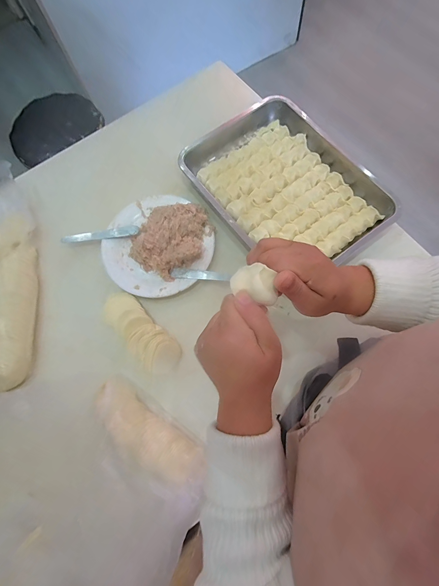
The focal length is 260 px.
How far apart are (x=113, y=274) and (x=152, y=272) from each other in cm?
7.6

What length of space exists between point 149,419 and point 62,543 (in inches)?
8.06

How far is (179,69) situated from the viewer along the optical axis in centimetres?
164.1

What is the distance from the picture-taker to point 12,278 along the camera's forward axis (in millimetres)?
512

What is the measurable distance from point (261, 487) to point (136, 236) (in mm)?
500

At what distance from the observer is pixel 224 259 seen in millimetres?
540

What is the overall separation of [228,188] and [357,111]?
5.566 feet

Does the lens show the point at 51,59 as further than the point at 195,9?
Yes

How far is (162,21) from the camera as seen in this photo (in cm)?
147.9

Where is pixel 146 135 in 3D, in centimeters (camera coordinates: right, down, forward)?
(-16.8, -36.5, 65.4)

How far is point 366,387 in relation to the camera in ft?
0.730

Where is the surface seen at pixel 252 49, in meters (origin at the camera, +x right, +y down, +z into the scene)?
(0.223, -1.550, 1.790)

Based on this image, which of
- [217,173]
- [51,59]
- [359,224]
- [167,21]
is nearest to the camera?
[359,224]

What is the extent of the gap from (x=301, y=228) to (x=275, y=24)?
1.920 meters

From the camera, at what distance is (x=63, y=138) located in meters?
0.932

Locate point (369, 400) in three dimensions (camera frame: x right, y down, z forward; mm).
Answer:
(126, 90, 209)

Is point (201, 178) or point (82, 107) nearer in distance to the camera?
point (201, 178)

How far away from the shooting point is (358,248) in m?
0.510

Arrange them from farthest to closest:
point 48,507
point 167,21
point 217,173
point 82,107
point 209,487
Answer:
point 167,21
point 82,107
point 217,173
point 48,507
point 209,487

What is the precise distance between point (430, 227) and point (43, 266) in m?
1.670

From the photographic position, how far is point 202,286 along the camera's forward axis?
52.4 centimetres

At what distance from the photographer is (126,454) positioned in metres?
0.386

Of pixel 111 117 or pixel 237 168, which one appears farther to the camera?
pixel 111 117
